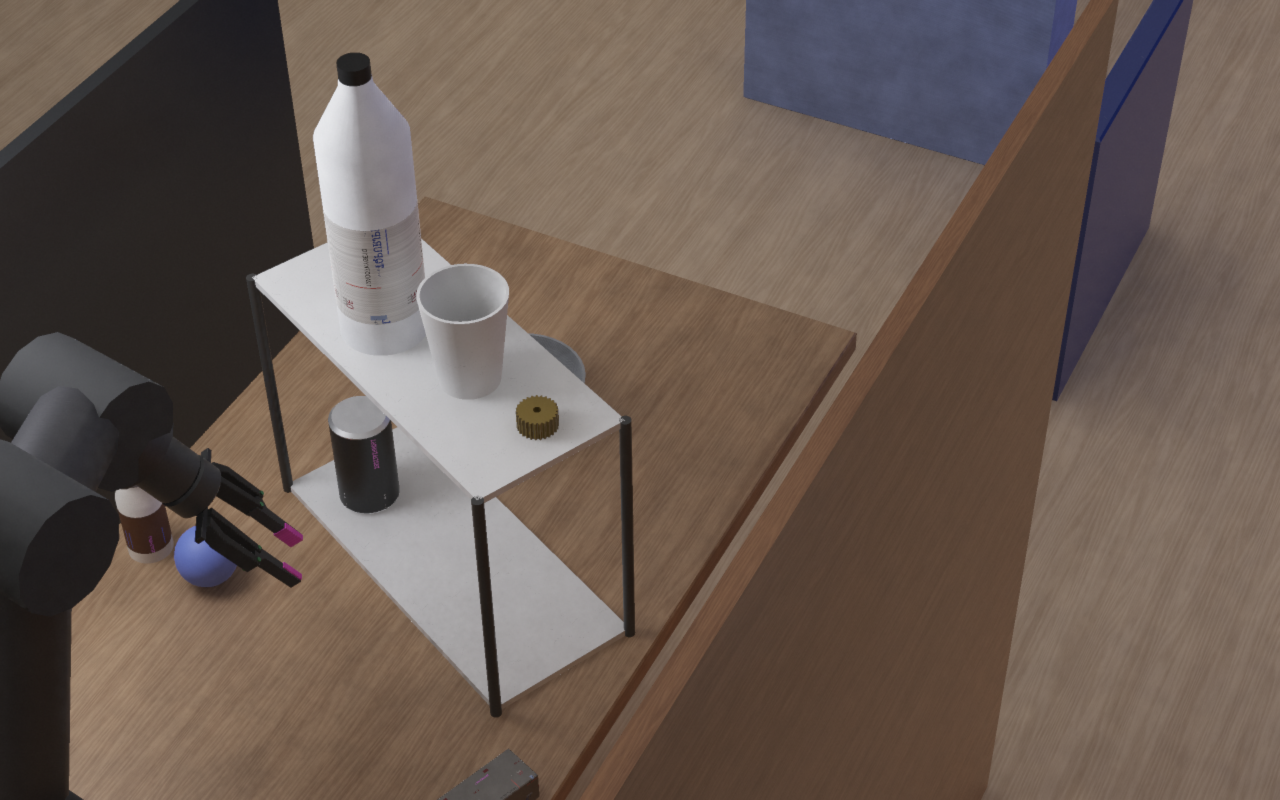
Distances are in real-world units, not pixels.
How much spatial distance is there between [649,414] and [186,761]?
668 millimetres

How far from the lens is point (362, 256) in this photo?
2.004m

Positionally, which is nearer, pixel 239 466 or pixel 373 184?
pixel 373 184

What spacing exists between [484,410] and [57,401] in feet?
1.295

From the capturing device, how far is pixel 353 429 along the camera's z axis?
2.267 m

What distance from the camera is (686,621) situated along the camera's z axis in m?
3.243

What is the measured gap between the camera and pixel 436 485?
2377mm

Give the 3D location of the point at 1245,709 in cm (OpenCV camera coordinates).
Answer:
(87.4, 44.7, 311.1)

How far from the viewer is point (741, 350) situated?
2.546 metres

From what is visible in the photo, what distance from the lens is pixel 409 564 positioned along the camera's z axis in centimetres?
229.1

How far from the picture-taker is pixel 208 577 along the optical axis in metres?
2.245

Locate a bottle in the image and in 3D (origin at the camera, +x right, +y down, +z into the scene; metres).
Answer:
[144,525], at (-0.522, 0.132, 2.268)

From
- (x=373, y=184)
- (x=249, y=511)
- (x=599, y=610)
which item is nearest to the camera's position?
(x=373, y=184)

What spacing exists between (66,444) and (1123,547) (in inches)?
78.08

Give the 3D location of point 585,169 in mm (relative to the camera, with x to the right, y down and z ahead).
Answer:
(-103, -434, 4059)

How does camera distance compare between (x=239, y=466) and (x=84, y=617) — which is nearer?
(x=84, y=617)

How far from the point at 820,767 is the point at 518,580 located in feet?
1.455

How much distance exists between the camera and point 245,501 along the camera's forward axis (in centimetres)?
207.5

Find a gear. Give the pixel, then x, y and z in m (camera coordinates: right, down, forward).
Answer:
(537,417), at (-0.095, 0.016, 1.994)
